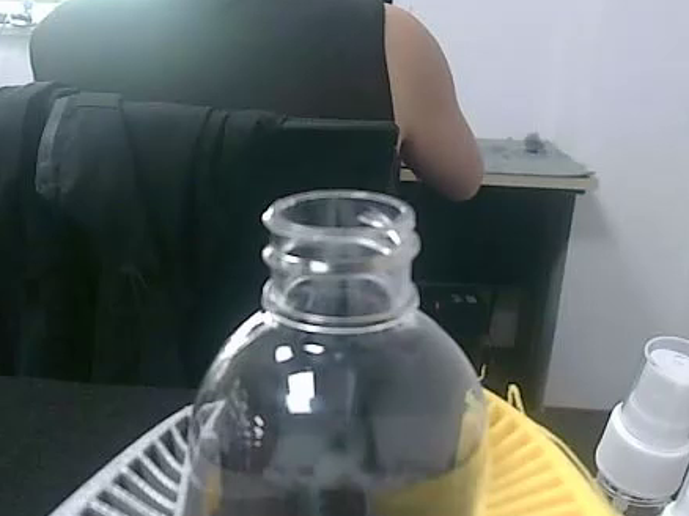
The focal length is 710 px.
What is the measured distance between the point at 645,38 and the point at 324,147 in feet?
4.483

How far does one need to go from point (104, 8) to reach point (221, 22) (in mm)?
134

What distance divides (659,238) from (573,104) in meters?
0.384

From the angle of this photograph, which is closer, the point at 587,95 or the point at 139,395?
the point at 139,395

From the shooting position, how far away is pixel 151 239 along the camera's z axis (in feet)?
2.047

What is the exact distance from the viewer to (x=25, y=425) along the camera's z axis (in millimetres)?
404

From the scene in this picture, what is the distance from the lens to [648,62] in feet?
5.576

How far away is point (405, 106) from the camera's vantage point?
0.798m

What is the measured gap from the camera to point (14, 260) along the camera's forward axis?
0.677 meters

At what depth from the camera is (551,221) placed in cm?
171.9

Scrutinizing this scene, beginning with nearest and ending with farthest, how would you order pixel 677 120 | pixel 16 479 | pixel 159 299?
pixel 16 479, pixel 159 299, pixel 677 120

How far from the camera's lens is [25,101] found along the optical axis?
0.647 meters

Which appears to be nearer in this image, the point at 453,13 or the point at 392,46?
the point at 392,46

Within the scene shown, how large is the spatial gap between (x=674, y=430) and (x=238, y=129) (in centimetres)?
47.1

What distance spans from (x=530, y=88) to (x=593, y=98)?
150mm

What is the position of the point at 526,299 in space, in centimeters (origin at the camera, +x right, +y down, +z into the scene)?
(45.0, 10.4, 177.6)

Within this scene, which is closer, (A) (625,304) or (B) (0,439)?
(B) (0,439)

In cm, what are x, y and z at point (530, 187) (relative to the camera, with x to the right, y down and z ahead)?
(43.5, -16.3, 168.4)

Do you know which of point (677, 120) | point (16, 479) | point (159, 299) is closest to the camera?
point (16, 479)

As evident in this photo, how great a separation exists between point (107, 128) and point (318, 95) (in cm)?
22.6

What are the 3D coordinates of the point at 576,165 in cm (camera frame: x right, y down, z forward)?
(53.5, -21.2, 167.0)

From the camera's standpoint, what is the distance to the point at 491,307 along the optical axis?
1.773m

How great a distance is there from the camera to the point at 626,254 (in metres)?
1.770
